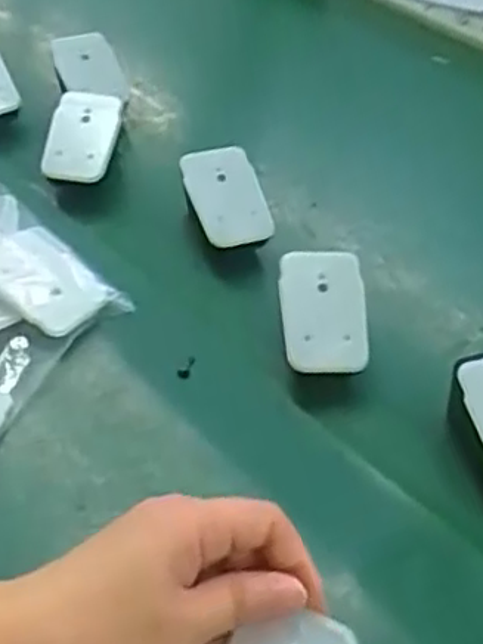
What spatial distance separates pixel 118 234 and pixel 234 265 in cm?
8.5

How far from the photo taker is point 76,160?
0.52 m

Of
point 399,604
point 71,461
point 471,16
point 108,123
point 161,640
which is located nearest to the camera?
point 161,640

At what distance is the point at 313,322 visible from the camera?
43.4 cm

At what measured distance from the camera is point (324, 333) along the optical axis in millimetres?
433

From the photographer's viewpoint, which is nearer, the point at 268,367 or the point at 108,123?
the point at 268,367

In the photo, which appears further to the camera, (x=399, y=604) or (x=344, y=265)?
(x=344, y=265)

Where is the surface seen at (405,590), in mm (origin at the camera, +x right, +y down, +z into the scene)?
(70, 114, 360)

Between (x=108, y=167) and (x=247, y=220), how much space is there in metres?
0.10

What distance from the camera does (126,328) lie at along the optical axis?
464mm

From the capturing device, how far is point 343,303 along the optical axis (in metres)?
0.44

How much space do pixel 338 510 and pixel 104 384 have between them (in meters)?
0.13

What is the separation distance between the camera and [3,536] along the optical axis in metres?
0.37

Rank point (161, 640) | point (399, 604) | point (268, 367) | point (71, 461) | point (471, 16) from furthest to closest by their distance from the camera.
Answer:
point (471, 16) → point (268, 367) → point (71, 461) → point (399, 604) → point (161, 640)

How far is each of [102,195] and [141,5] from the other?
0.43m

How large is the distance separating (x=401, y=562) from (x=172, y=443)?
118 mm

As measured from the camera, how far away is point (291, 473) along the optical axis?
0.40m

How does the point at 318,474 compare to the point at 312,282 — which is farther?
the point at 312,282

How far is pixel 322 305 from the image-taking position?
1.443 feet

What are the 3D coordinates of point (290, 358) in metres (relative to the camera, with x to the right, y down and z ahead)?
(0.024, 0.018, 0.423)

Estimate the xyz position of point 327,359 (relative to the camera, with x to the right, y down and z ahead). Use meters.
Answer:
(0.043, 0.019, 0.428)

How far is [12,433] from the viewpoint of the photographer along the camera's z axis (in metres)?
0.41

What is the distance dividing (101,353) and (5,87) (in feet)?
0.74
